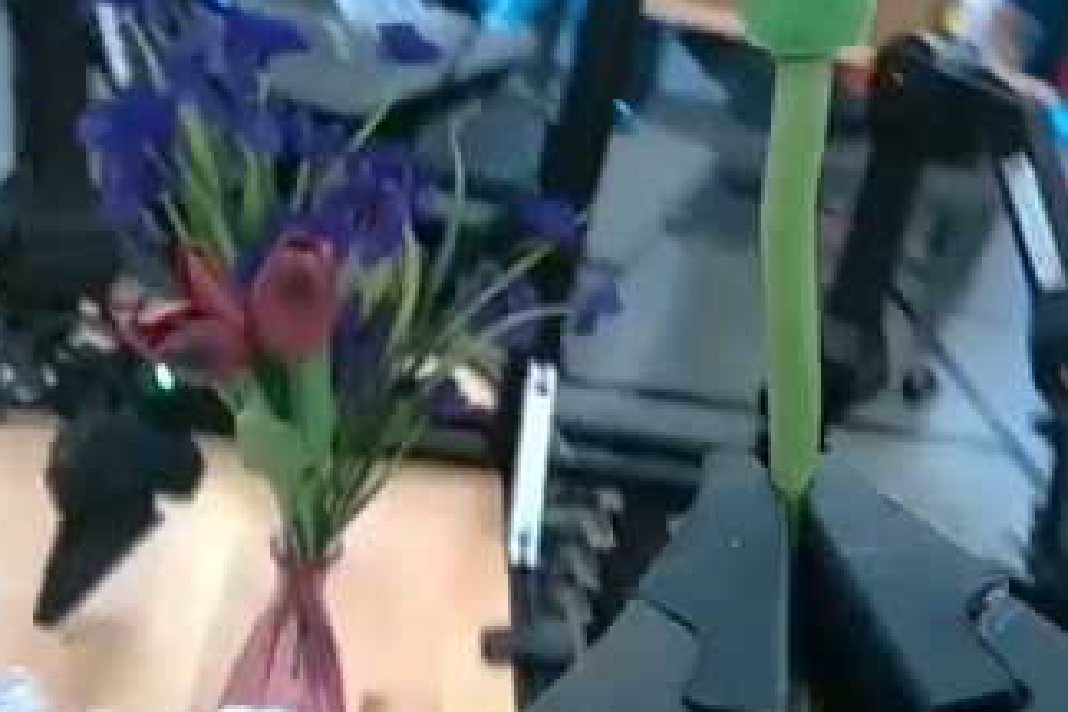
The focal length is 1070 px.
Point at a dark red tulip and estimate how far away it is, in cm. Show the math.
Position in the image: (295, 295)
Opposite edges: (293, 235), (293, 357)
Span in pixels = 357 - 235 = 122 px
True span ≈ 4.9 cm
Distance = focal length · true span / span in pixels = 1070 · 4.9 / 122 = 43.0 cm
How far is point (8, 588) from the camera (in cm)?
63.6
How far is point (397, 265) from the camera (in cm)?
44.8
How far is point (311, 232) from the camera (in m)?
0.425
